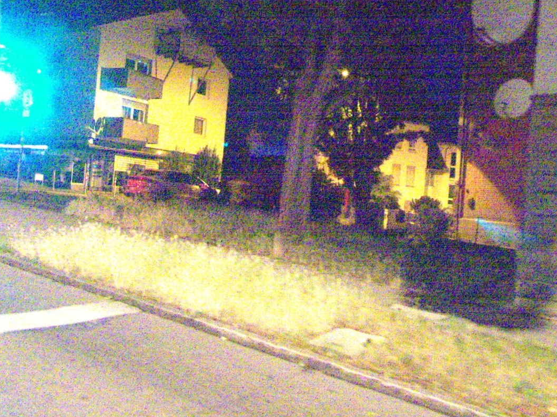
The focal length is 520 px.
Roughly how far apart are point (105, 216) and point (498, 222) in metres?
14.3

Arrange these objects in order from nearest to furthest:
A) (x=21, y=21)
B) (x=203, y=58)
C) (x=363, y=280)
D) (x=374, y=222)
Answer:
(x=363, y=280) < (x=374, y=222) < (x=203, y=58) < (x=21, y=21)

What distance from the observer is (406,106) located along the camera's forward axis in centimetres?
2019

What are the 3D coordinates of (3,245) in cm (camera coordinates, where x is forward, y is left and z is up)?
(789, 394, -51)

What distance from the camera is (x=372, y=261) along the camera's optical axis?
10016 millimetres

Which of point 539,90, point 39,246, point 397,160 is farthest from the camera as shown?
point 397,160

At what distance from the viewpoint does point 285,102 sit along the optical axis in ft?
80.7

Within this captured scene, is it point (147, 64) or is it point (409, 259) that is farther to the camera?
point (147, 64)

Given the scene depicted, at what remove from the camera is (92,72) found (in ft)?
98.7

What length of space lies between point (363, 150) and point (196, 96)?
16.1m

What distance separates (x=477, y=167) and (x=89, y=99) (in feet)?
70.4

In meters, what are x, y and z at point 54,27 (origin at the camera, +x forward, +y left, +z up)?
(33.88, 14.09, 11.10)

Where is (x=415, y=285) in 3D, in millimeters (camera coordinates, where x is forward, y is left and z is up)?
(8303, -2226, -1205)

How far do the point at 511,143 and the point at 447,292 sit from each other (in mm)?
13389

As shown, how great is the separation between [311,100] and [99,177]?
23.3 m

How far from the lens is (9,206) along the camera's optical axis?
45.5ft

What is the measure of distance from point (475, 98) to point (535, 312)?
53.6ft

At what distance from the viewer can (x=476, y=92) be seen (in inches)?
837

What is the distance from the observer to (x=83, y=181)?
104ft

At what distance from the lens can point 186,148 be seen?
3556cm

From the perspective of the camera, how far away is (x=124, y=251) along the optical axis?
7582mm

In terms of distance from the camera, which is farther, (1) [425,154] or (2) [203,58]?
(1) [425,154]

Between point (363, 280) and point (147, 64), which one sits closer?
point (363, 280)
